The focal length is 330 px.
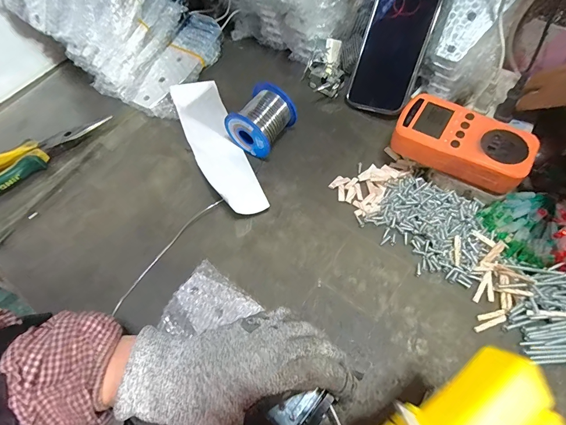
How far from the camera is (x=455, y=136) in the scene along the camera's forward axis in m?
0.32

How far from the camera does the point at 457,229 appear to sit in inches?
13.27

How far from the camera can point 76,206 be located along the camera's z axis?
394 millimetres

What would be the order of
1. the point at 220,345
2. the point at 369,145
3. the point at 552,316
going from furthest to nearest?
1. the point at 369,145
2. the point at 552,316
3. the point at 220,345

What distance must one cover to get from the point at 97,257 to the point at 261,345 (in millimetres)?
223

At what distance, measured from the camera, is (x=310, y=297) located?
0.33m

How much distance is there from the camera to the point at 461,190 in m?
0.35

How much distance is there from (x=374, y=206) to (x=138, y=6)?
0.39m

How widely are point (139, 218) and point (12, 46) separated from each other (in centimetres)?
33.3

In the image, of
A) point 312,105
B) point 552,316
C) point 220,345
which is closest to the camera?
point 220,345

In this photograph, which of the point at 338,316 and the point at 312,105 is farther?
the point at 312,105

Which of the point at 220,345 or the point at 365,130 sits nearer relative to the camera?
the point at 220,345

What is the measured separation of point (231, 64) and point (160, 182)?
213 millimetres

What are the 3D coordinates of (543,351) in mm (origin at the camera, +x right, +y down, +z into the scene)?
(229, 122, 290)

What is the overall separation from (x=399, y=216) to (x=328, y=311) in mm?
127

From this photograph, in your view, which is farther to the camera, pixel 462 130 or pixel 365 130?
pixel 365 130

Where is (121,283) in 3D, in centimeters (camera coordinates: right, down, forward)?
(-16.8, 7.4, 34.2)

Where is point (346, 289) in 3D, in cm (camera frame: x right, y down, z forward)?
(6.4, 7.7, 32.7)

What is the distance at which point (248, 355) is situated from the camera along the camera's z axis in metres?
0.24

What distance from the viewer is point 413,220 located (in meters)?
0.35

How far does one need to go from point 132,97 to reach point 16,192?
18.5cm

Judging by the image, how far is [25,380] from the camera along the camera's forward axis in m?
0.22

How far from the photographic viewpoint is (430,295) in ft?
1.06
